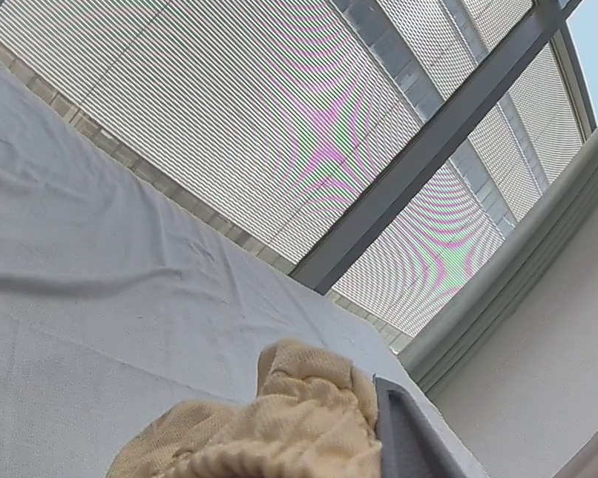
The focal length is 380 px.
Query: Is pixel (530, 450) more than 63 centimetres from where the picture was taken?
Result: Yes.
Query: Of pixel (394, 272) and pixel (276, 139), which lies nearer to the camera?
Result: Pixel (276, 139).
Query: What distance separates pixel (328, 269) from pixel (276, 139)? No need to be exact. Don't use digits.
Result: Fifty-three centimetres.
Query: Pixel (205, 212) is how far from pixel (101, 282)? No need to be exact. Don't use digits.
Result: Seventy-seven centimetres.
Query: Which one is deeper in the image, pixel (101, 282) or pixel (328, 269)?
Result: Pixel (328, 269).
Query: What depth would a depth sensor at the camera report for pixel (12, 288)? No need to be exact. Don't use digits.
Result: Forty centimetres.
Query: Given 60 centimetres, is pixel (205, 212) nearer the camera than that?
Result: No.
